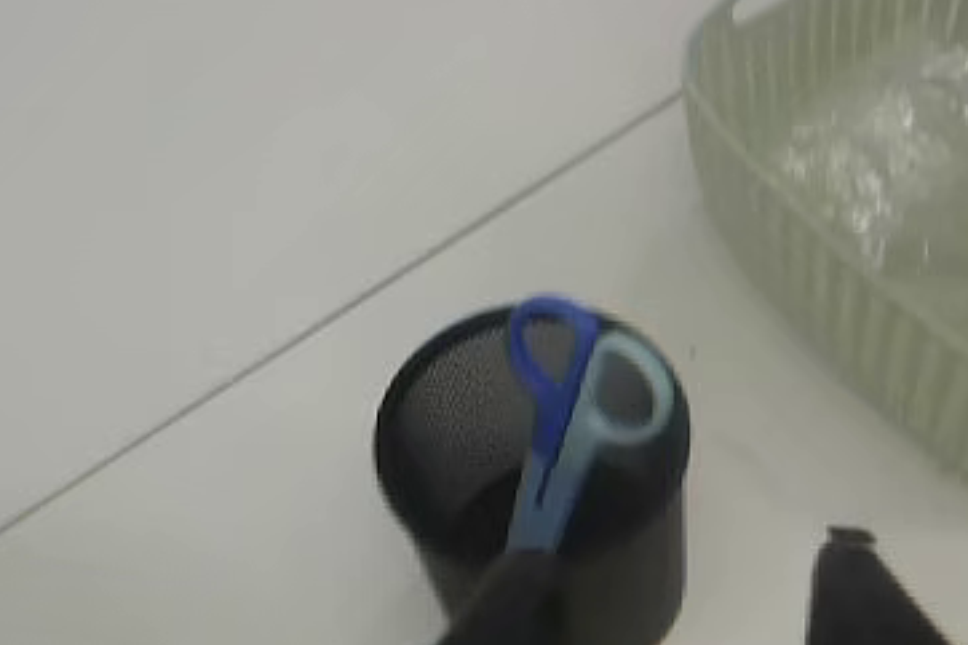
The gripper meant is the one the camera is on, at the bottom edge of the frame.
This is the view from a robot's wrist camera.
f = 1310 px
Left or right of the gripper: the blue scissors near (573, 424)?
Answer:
left
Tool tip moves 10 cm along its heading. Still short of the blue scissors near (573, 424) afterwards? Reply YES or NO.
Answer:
YES
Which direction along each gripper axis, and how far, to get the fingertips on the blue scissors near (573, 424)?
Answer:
left: 2.7 cm, then down: 8.5 cm, then forward: 21.5 cm
